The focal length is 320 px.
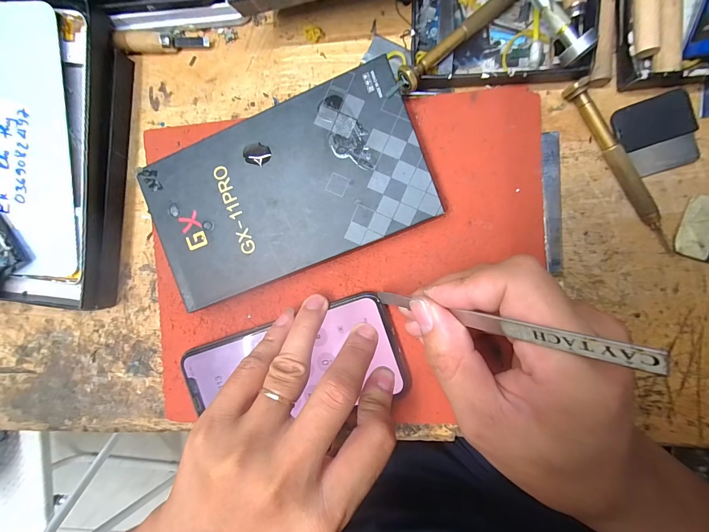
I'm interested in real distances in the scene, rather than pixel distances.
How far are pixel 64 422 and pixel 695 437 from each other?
42.5 cm

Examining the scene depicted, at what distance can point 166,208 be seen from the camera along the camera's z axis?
204 millimetres

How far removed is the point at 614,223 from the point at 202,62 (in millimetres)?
282

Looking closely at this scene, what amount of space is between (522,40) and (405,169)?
0.336ft

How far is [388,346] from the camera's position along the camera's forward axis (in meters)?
0.200

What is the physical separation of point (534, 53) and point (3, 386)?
1.432ft

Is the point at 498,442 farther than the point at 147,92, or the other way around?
the point at 147,92

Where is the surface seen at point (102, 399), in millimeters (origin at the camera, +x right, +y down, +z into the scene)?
(-186, 99, 238)

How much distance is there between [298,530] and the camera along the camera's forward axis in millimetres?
138

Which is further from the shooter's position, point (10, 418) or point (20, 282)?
point (10, 418)

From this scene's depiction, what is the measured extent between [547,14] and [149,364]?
12.95 inches

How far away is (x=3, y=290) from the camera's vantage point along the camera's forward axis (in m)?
0.220

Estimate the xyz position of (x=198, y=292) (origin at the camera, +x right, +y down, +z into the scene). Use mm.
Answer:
(-100, 17, 207)

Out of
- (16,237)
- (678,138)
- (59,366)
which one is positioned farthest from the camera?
(59,366)

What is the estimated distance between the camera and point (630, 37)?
17.0cm

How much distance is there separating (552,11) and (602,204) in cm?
10.8

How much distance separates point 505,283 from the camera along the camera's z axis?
4.84 inches

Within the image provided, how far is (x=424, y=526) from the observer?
0.872 ft

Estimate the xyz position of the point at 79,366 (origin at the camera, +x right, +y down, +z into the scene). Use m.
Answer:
(-0.206, 0.075, 0.241)

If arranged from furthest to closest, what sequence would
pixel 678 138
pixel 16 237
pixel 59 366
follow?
pixel 59 366 > pixel 16 237 > pixel 678 138

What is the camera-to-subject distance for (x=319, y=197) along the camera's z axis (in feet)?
0.631

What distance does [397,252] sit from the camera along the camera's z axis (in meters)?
0.205

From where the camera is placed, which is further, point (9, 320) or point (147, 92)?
point (9, 320)
